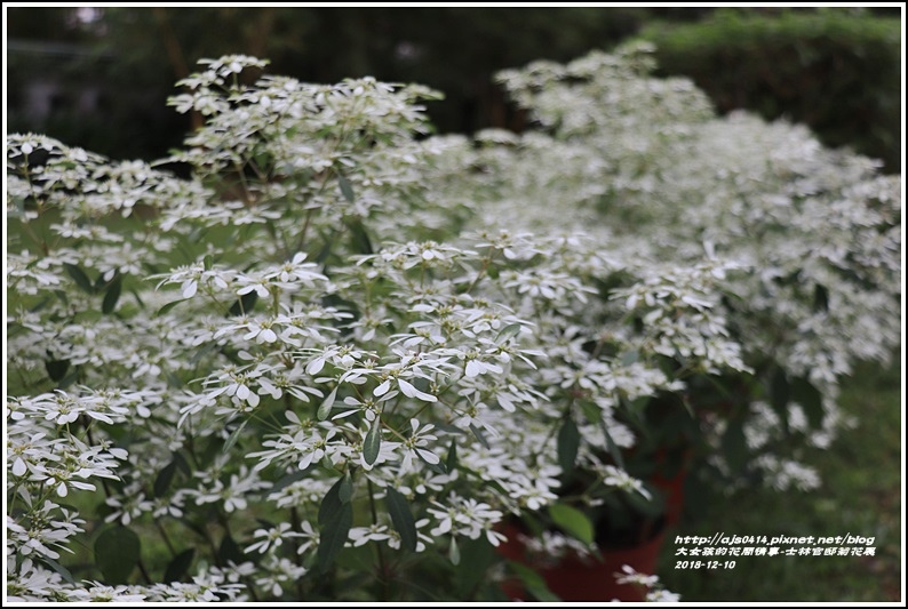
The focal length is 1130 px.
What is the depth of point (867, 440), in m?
2.366
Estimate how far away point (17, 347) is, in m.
1.325
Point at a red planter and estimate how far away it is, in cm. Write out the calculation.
Location: (586, 571)
Endpoints: (502, 585), (654, 570)
Size in the image = √((654 - 502)² + (585 - 570)²) = 153 px
True size ≈ 21.8 cm
Distance = focal length · true size / size in the image = 1130 · 21.8 / 153 = 161.0 cm
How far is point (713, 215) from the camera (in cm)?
178.2
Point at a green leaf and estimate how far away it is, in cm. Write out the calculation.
Location: (334, 535)
Endpoints: (320, 569), (349, 503)
Size in the image = √((349 - 320)² + (569 - 503)²) = 72 px
True size ≈ 7.3 cm
Distance = focal length · true size / size in the image = 1130 · 7.3 / 72 = 114.6 cm
